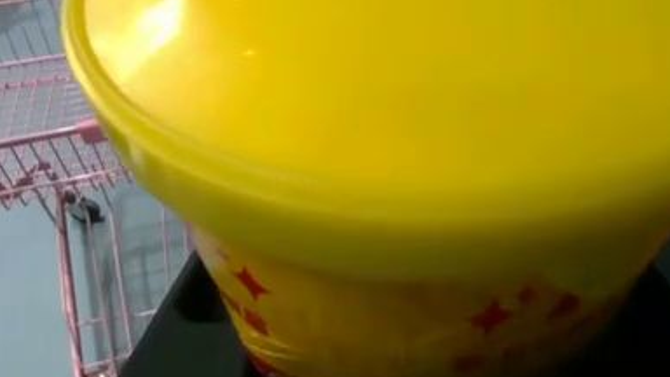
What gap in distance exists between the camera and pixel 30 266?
1368mm

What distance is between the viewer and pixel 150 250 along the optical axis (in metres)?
1.348

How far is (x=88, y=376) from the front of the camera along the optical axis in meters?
1.129

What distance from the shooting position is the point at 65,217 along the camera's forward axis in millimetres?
1296

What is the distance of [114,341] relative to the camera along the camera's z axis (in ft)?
3.939

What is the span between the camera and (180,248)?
4.354 ft

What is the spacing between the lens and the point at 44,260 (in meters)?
1.369

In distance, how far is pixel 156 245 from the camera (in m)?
1.352

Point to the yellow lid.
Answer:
[447,51]
